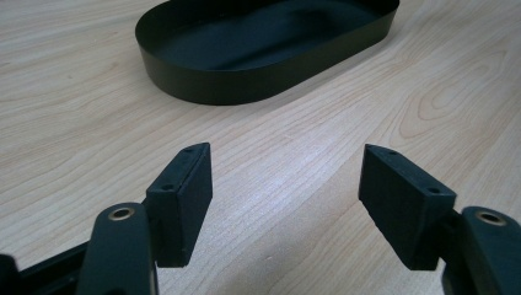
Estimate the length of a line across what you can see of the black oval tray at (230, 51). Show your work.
True size ≈ 19.8 cm
Edge pixels: (141, 52), (358, 52)
Size in pixels = 358 - 141 = 217 px
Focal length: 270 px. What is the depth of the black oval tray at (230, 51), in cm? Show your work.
Distance from the camera = focal length × true size / size in pixels = 270 × 19.8 / 217 = 24.6 cm
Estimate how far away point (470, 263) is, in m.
0.055
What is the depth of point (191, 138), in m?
0.184
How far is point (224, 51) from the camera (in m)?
0.260
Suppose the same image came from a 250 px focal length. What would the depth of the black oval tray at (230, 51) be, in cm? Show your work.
Distance from the camera = focal length × true size / size in pixels = 250 × 19.8 / 217 = 22.8 cm
